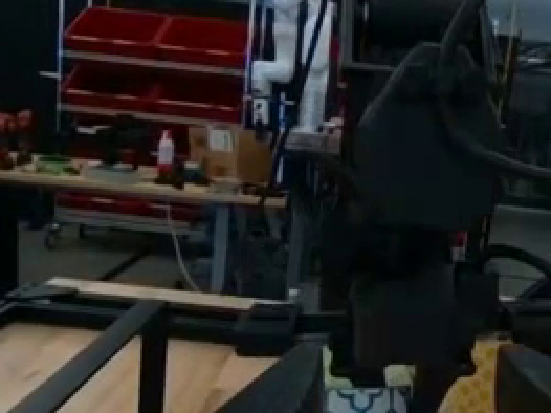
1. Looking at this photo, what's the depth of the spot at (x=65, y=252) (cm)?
It's about 411.5 cm away.
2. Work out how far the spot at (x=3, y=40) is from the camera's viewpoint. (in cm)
That's 479.1 cm.
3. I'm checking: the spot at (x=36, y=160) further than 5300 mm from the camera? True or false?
False
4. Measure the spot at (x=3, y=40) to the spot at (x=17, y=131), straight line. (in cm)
They're about 152.1 cm apart.
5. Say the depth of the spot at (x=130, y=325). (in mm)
It's 261 mm away.
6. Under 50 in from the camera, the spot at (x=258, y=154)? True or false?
False
